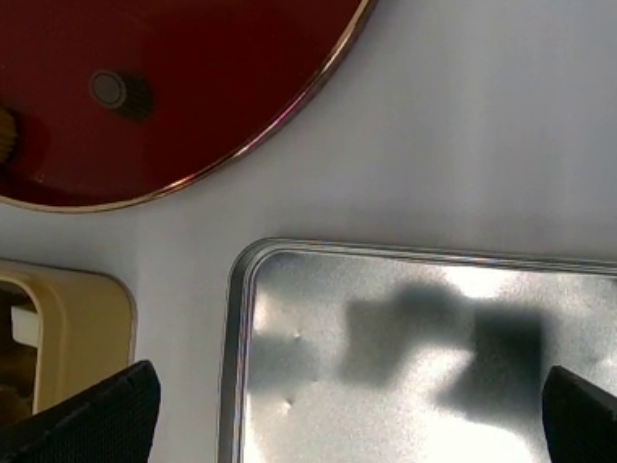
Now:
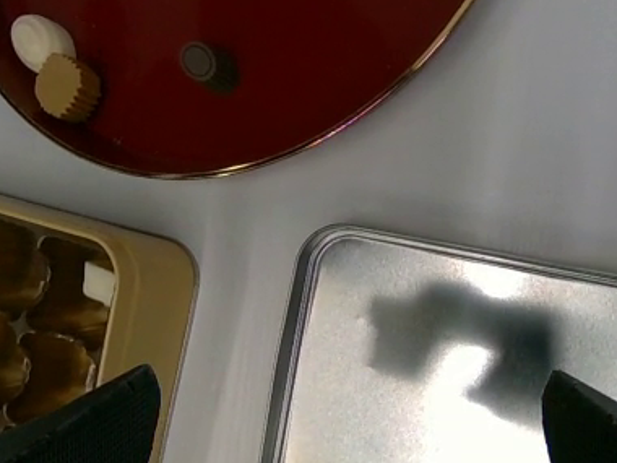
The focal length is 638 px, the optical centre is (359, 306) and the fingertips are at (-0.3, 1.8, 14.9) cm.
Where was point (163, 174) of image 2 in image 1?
[85, 208]
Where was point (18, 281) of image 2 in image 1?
out of view
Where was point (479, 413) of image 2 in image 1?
[444, 416]
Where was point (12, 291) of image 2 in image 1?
out of view
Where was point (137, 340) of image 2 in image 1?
[71, 380]
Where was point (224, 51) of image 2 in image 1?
[136, 76]
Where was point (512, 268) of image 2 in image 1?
[456, 264]
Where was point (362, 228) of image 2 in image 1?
[294, 240]
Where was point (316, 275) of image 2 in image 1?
[253, 293]
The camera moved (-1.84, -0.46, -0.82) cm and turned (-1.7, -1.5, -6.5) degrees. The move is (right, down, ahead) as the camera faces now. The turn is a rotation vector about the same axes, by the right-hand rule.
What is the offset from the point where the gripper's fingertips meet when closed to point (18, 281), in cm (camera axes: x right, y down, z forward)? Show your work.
Match in image 1: out of view, so can't triangulate
Depth ≈ 29.7 cm
Right of the camera = (x - centre x) × depth / focal length = (18 - 359) × 29.7 / 638 = -15.9 cm
Down from the camera = (y - centre y) × depth / focal length = (281 - 306) × 29.7 / 638 = -1.2 cm
From the fingertips = (right, down, depth) - fingertips = (-15.9, -1.2, 29.7) - (-0.3, 1.8, 14.9) = (-15.6, -3.0, 14.8) cm
Between the fingers? no
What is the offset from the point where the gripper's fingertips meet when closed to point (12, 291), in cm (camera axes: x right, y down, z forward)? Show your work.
Match in image 1: out of view, so can't triangulate
Depth ≈ 29.5 cm
Right of the camera ≈ -16.2 cm
Down from the camera ≈ -0.7 cm
From the fingertips = (right, down, depth) - fingertips = (-16.2, -0.7, 29.5) - (-0.3, 1.8, 14.9) = (-15.9, -2.5, 14.6) cm
Between the fingers? no
